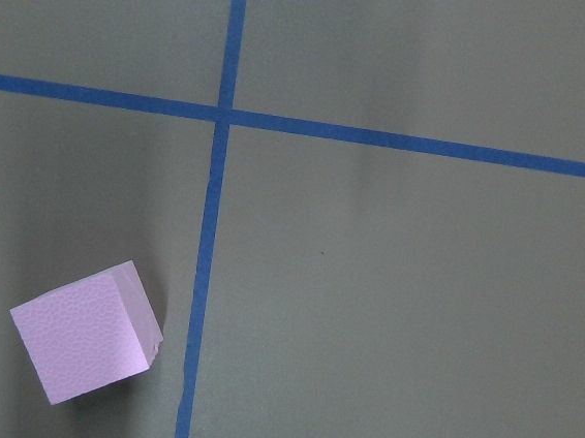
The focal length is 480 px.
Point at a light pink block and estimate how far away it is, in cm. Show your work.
Pixel: (90, 333)
Endpoints: (70, 284), (109, 382)
Size in the image = √((109 - 70)² + (382 - 284)²) = 105 px
Physical size ≈ 6.1 cm
Distance = focal length × physical size / size in the image = 480 × 6.1 / 105 = 27.9 cm
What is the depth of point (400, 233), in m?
0.342
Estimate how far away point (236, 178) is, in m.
0.331
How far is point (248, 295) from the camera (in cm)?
34.1
